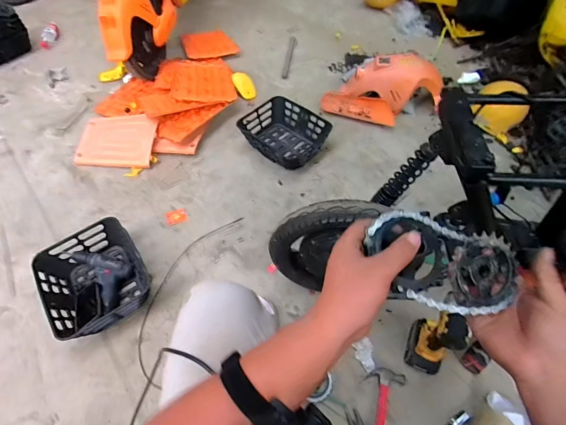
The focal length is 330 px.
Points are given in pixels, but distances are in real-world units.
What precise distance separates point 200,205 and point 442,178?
0.804 m

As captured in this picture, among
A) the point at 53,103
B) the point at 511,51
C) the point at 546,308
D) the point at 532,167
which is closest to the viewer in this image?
the point at 546,308

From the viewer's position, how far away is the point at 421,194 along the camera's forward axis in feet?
3.750

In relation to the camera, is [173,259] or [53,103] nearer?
[173,259]

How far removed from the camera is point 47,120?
141.5 centimetres

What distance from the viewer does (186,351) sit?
0.414 meters

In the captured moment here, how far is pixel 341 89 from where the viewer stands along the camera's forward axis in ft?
4.314

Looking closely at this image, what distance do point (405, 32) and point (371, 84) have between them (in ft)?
1.495

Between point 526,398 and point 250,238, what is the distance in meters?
0.821

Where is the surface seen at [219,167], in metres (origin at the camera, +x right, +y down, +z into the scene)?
(-0.244, -0.174, 1.263)

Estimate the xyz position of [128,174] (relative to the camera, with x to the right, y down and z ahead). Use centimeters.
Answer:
(-57.7, -14.4, 123.7)

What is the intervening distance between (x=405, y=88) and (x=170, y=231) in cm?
97.5

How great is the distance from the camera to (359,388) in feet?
2.763

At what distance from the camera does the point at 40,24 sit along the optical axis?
1.787 metres

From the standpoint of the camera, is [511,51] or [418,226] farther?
[511,51]

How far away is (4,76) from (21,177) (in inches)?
27.49

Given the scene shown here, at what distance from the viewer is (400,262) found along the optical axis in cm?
31.9

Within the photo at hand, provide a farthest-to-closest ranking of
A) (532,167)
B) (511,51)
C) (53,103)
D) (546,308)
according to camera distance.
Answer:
(53,103)
(511,51)
(532,167)
(546,308)

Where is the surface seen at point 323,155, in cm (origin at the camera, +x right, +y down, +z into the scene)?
(15.0, -21.6, 124.0)

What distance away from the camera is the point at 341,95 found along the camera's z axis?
51.96 inches

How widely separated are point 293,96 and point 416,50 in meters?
0.583

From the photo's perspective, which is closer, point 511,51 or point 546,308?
point 546,308

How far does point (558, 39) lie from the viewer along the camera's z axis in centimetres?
101.3
